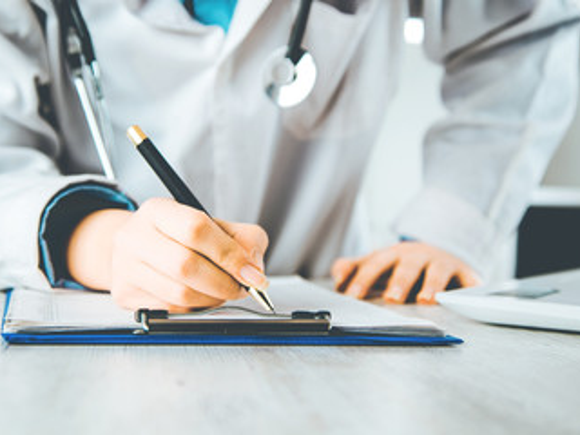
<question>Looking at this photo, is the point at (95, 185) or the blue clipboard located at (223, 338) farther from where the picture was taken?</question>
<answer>the point at (95, 185)</answer>
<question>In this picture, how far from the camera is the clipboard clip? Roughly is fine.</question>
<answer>43cm</answer>
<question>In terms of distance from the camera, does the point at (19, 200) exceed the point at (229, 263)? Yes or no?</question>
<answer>yes</answer>
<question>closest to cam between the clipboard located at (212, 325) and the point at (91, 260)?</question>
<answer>the clipboard located at (212, 325)</answer>
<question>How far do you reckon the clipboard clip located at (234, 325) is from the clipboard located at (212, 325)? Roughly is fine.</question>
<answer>1cm</answer>
